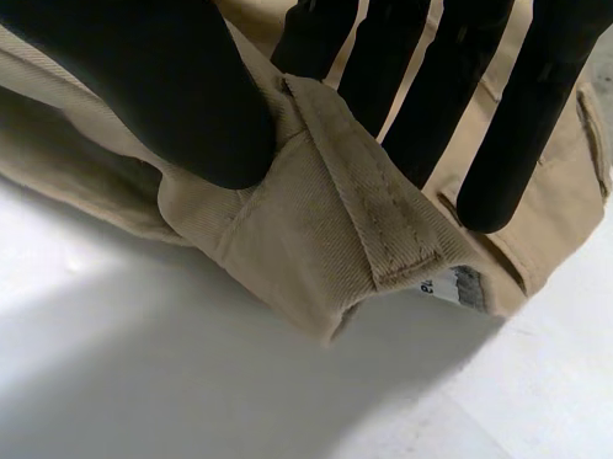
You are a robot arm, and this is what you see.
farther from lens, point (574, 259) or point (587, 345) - Point (574, 259)
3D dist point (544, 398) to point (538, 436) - 0.02 metres
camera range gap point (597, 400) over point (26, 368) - 0.08 metres
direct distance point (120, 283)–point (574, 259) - 0.27 metres
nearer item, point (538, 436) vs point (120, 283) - Point (120, 283)
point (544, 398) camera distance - 0.19 metres
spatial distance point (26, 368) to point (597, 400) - 0.22 metres
